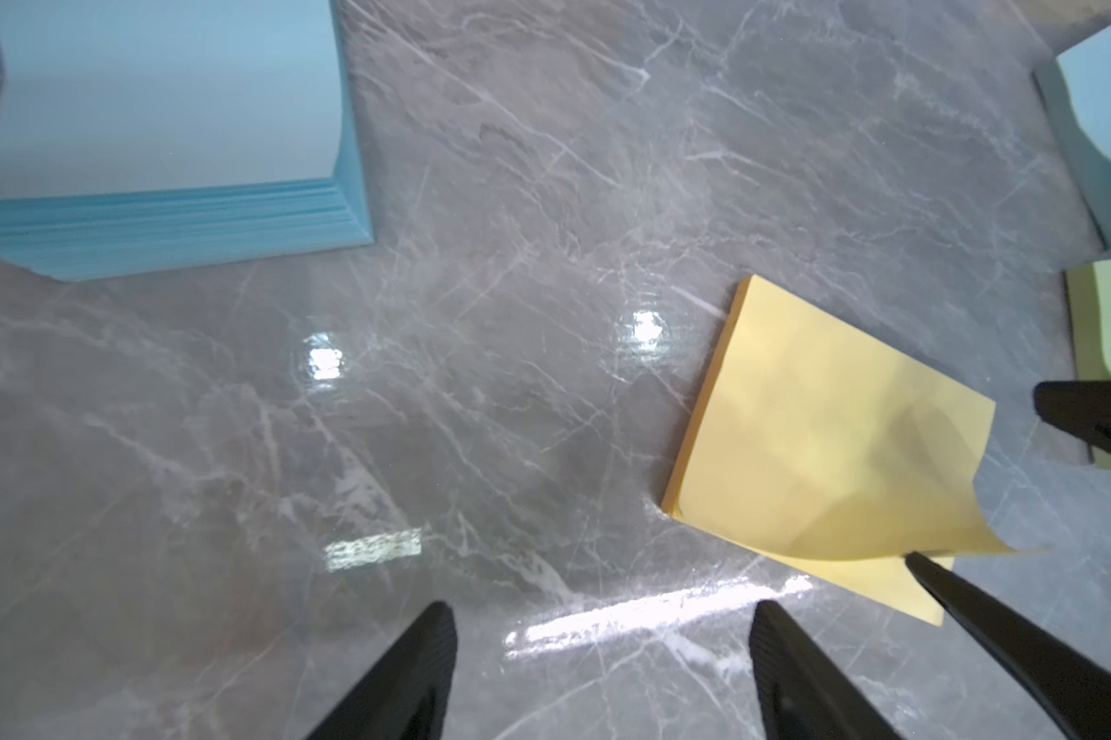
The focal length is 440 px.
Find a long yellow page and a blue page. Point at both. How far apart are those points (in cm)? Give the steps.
Long yellow page: at (836, 444), depth ≈ 14.7 cm
Blue page: at (182, 91), depth ≈ 11.3 cm
Gap in the image plane ≈ 20.7 cm
Depth gap = 14.7 - 11.3 = 3.4 cm
Straight-line distance = sqrt(gap in the image plane^2 + depth gap^2) = sqrt(20.7^2 + 3.4^2) = 21.0 cm
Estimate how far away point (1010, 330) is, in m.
0.17
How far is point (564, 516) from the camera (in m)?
0.14
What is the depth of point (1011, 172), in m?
0.17
